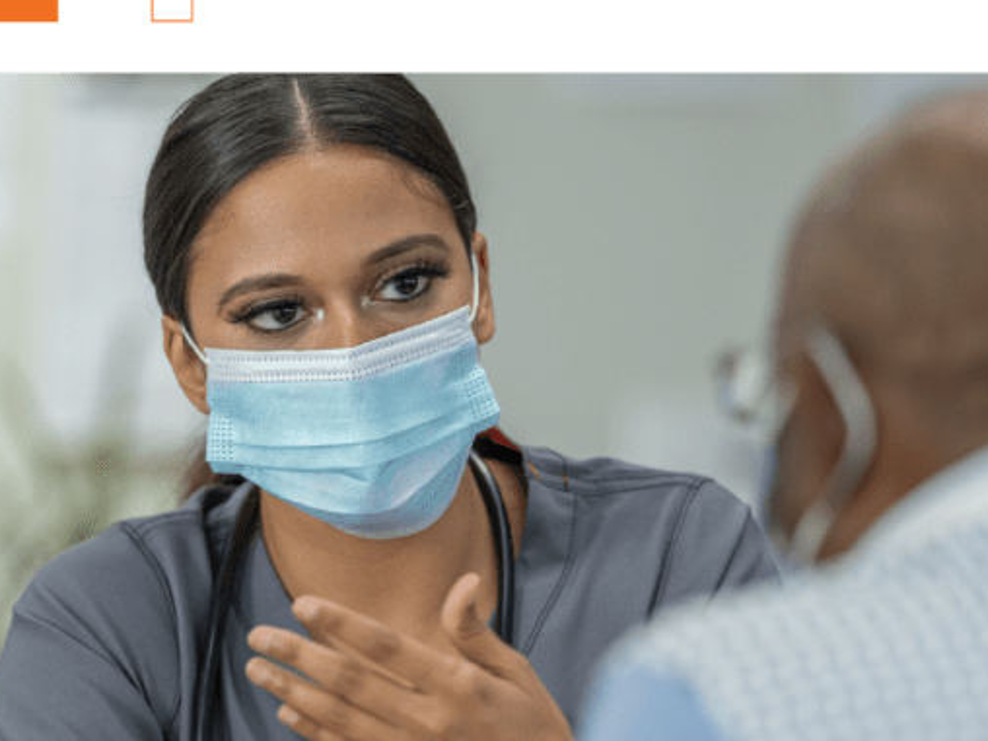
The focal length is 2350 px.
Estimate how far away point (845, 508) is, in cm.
71.0
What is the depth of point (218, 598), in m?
1.171
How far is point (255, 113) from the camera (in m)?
1.124
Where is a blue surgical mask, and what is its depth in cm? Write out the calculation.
Pixel: (354, 424)
Opposite edges: (207, 440), (498, 413)
Apparent size = √((498 − 207)² + (440 − 413)²) = 292 px
Actual size ≈ 14.4 cm
Distance = focal length × actual size / apparent size = 2350 × 14.4 / 292 = 115.9 cm
